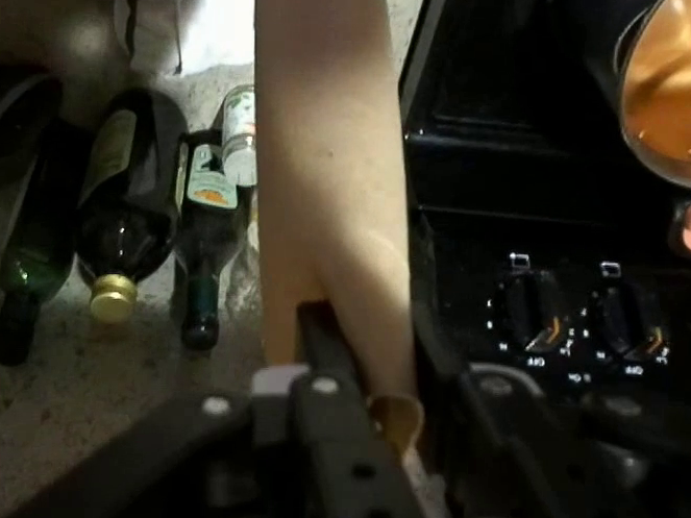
What's the distance to the point at [189, 153] from the camera position?
Answer: 72.6 cm
Please give distance of the point at [628, 411] from the point at [95, 387].
Answer: 53.9 cm
Compute the norm of the vector from the point at [41, 515] to the point at [324, 130].
Answer: 11.2 cm
